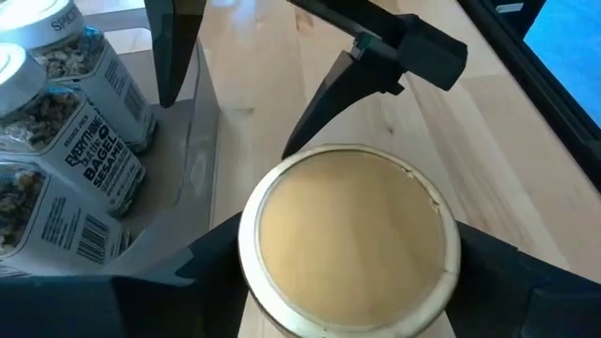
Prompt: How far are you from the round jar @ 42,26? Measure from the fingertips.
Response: From the fingertips, the distance to the round jar @ 42,26 comes to 0.185 m.

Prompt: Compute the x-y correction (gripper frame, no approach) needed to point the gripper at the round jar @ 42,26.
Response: The alignment correction needed for the round jar @ 42,26 in gripper coordinates is 0.149 m left and 0.074 m up.

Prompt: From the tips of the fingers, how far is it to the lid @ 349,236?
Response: The distance from the fingertips to the lid @ 349,236 is 0.031 m.

